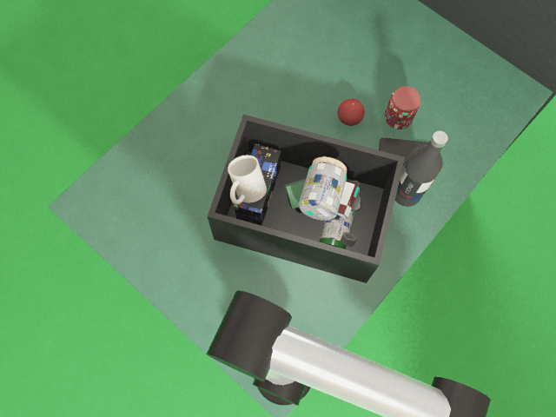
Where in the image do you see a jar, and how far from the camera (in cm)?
(323,188), 122.9 cm

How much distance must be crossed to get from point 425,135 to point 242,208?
534 mm

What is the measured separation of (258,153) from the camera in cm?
137.7

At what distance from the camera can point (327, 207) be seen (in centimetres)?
122.2

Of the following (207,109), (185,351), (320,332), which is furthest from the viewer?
(185,351)

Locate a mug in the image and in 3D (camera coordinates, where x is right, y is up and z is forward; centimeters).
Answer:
[248,183], at (-6.3, 5.4, 126.1)

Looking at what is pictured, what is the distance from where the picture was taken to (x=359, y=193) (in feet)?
4.47

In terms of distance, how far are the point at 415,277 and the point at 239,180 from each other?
3.694ft

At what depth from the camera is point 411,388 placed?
36.63 inches

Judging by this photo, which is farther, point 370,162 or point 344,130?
point 344,130

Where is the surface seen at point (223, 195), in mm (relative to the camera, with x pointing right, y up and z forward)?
(-122, 28, 1296)

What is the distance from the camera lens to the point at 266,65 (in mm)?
1575

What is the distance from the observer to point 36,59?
244.8 cm

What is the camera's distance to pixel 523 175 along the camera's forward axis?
230.6 centimetres

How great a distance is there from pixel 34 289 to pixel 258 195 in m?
1.22

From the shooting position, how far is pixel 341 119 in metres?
1.48

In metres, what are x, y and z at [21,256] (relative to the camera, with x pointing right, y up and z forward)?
(-0.955, -0.179, 2.153)

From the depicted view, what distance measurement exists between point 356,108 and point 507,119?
41.6 centimetres
